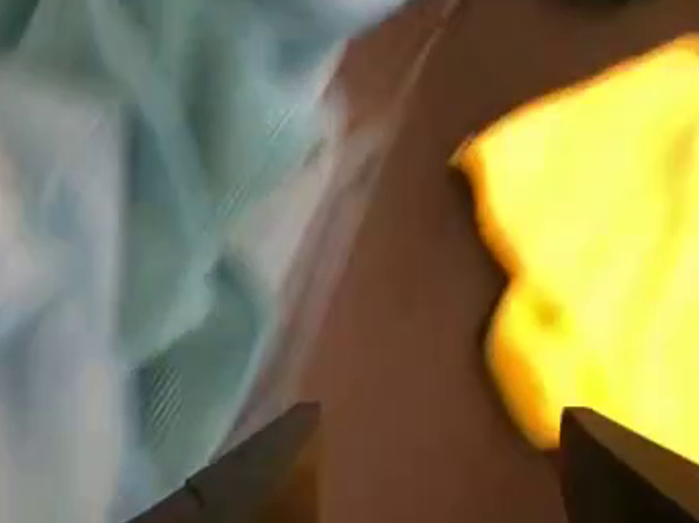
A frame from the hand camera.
Which direction, left or right, would a camera pan that heads away from the yellow cloth at <681, 215>?
A: right
B: left
-> B
Compared with the left side of the image, does the right side show more or less of the blue towel at <23, 107>?
A: less
B: more
-> A
Should the camera pan right to bring the yellow cloth at <681, 215> to the centre of the shot?
A: yes
B: no
-> A
